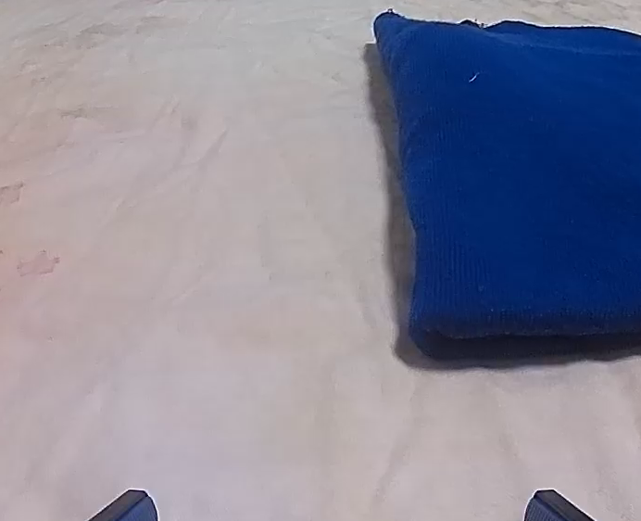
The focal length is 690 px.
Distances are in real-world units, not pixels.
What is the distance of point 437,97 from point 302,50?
16.6cm

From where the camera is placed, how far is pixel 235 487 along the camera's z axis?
0.17 meters

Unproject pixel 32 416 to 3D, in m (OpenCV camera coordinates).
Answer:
(-0.089, 0.046, 0.197)

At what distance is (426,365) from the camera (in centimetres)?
20.8

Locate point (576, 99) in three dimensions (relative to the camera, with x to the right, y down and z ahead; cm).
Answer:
(11.3, -7.4, 29.0)

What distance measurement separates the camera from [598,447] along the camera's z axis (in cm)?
17.8

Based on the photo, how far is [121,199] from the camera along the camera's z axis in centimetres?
29.9

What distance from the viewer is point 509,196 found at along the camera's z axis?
0.24 meters

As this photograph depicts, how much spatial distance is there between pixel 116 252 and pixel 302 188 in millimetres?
83

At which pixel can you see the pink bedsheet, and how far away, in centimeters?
(73,275), 25.6 centimeters

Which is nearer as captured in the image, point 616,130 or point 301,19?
point 616,130

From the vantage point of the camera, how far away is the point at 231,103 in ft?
1.22

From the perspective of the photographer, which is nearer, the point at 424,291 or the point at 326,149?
the point at 424,291

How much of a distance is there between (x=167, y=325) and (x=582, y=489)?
14.1cm

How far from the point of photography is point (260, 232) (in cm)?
27.2

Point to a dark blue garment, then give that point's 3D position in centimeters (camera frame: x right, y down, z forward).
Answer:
(620,183), at (11.2, -3.1, 24.4)

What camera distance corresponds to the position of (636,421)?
0.18 metres

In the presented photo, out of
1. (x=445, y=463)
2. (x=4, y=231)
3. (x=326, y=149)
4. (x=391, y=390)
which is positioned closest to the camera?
(x=445, y=463)

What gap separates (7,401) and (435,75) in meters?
0.22
